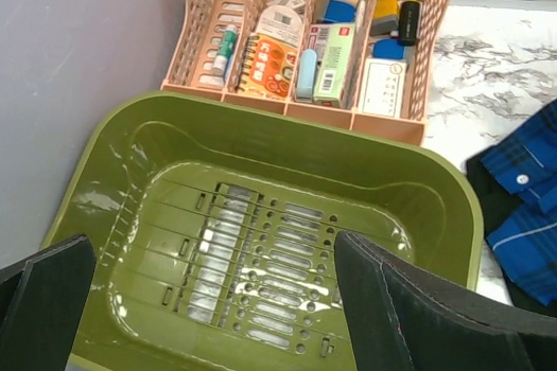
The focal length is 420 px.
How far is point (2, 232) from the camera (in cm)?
34.2
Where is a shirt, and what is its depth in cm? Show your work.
Location: (527, 162)
Edge pixels: (525, 122), (525, 289)
Apparent size = 289 - 122 = 167 px
Real size: about 20.1 cm
Depth = focal length * real size / apparent size = 420 * 20.1 / 167 = 50.6 cm
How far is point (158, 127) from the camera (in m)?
0.483
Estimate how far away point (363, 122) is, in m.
0.503
